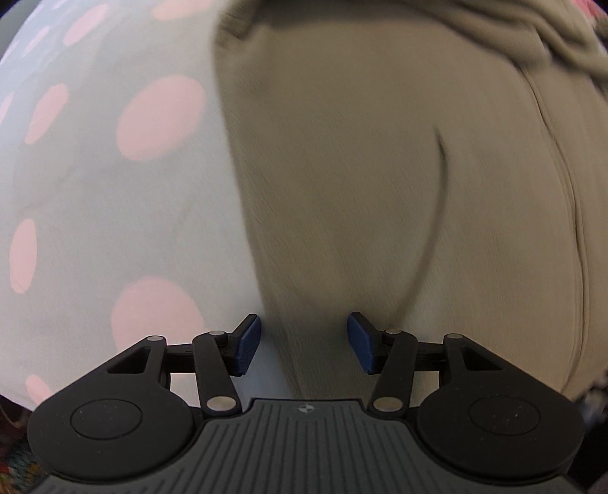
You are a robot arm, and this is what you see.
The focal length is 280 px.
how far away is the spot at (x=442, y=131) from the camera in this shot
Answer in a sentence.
I'd estimate 6.7 inches.
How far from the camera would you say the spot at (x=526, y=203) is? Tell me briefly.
Approximately 6.6 inches.
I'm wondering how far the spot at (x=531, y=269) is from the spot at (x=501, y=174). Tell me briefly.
About 2.9 inches.
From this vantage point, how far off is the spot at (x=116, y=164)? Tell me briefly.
6.7 inches or so.
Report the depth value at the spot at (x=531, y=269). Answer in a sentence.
The camera is 6.5 inches from the spot at (x=531, y=269).
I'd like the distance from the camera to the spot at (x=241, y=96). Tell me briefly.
Roughly 6.7 inches.
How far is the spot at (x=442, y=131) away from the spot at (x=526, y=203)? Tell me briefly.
approx 3.4 inches
